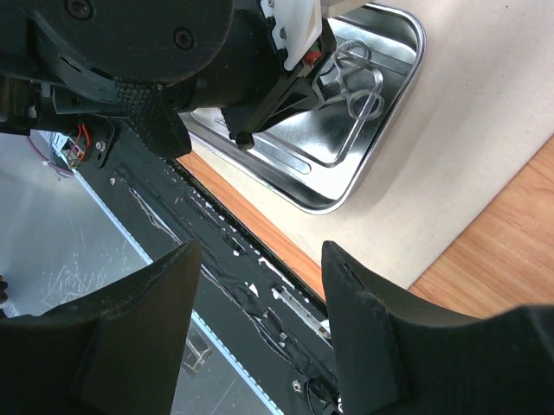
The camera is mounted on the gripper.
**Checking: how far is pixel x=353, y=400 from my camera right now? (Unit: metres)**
0.092

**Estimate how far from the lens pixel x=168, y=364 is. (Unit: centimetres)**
10.5

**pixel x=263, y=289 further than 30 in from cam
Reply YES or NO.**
NO

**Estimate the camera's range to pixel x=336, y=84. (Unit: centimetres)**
29.8

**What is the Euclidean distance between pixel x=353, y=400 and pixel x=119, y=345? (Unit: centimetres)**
6.3

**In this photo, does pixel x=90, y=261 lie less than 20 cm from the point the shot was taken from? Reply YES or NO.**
NO

